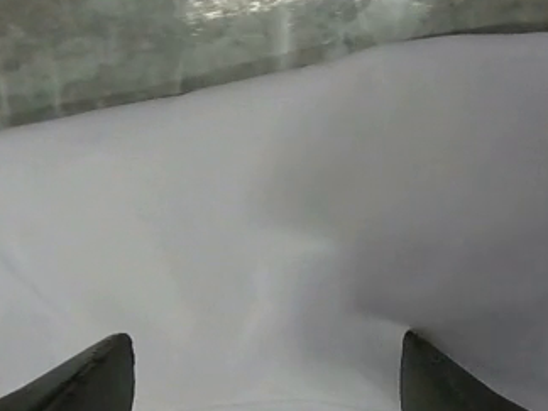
At what distance from the camera does the white cloth at (241, 205) appear, in millimeters? Return JSON. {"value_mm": 183}
distance from camera to the spot at pixel (141, 342), in millimeters? Return JSON. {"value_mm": 225}
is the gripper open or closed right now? it's open
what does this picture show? two dark gripper fingertips at the bottom edge in front of a plain white sheet of what looks like cloth, with a shiny mottled grey-green surface along the top.
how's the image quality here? pretty soft and blurry, with dim lighting
